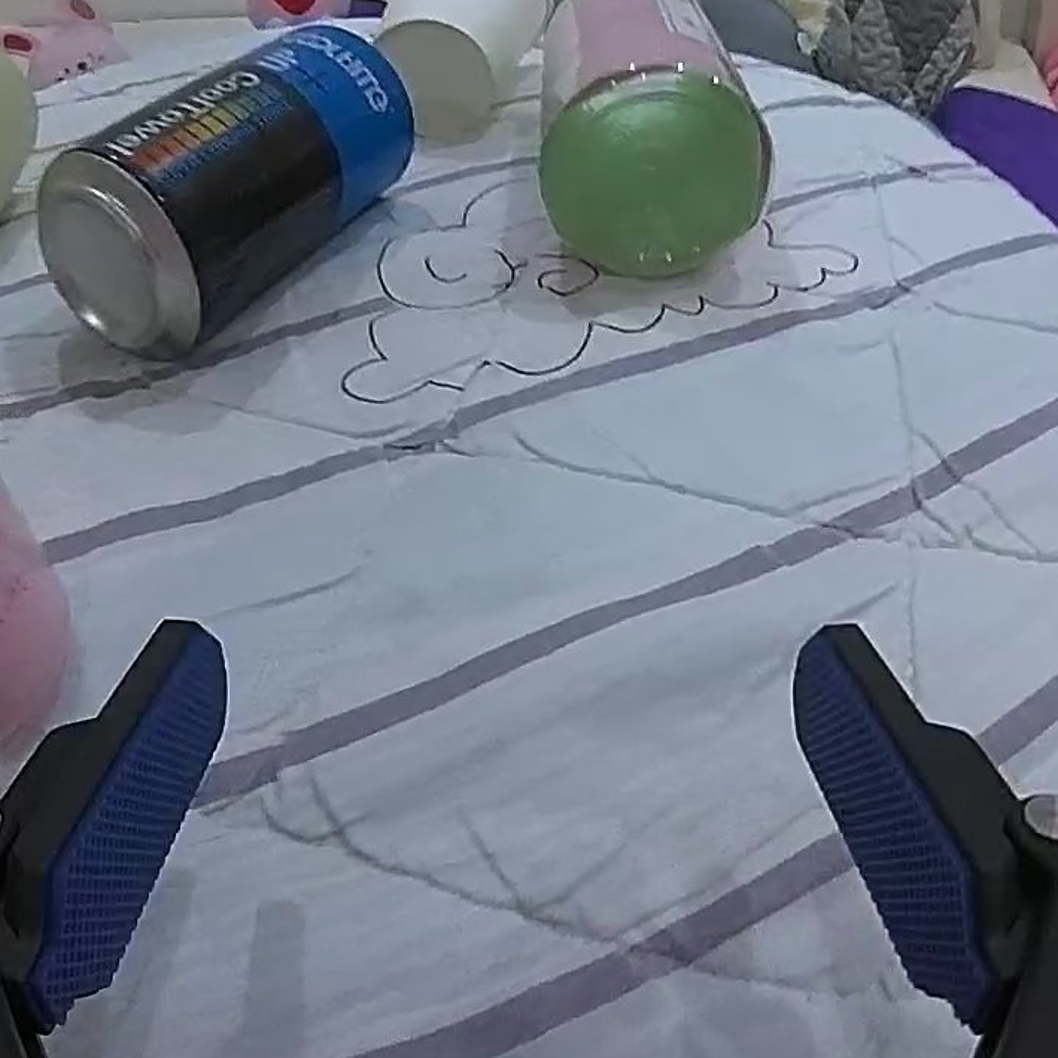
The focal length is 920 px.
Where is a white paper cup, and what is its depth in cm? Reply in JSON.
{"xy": [476, 0], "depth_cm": 33.8}
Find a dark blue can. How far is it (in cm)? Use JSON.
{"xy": [227, 182], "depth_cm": 22.2}
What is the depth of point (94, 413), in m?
0.22
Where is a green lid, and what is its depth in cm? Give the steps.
Location: (650, 169)
Edges: (544, 204), (766, 148)
Size in pixels = sqrt((766 - 544)^2 + (204 - 148)^2) = 229 px
True size: about 6.3 cm
Depth = focal length * true size / size in pixels = 920 * 6.3 / 229 = 25.3 cm
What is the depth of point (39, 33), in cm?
61.7
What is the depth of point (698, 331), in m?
0.24
